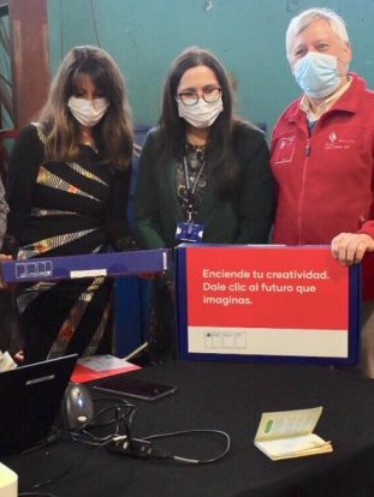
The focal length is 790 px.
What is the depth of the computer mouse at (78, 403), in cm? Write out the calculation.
Edge pixels: (77, 383), (77, 430)
Real span ≈ 9.1 cm
Span in pixels = 430 - 383 = 47 px
Distance from the camera = focal length × real span / span in pixels = 790 × 9.1 / 47 = 153.0 cm
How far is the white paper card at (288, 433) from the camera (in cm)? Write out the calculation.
Edge pixels: (259, 450), (328, 440)
Real span ≈ 13.0 cm
Span in pixels = √((328 - 259)² + (450 - 440)²) = 70 px
Distance from the camera = focal length × real span / span in pixels = 790 × 13.0 / 70 = 146.7 cm
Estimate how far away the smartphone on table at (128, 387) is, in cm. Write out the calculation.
Edge pixels: (98, 381), (173, 394)
Real span ≈ 17.6 cm
Span in pixels = √((173 - 98)² + (394 - 381)²) = 76 px
Distance from the camera = focal length × real span / span in pixels = 790 × 17.6 / 76 = 182.9 cm
